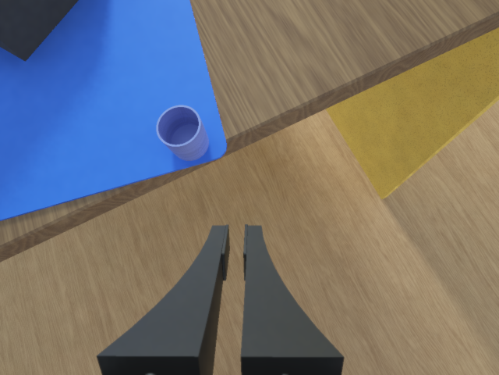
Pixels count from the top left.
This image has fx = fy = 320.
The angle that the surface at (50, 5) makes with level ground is 90°.
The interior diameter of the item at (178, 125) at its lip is 3.1 cm.
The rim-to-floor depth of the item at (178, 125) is 2.6 cm.
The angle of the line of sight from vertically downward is 18°.
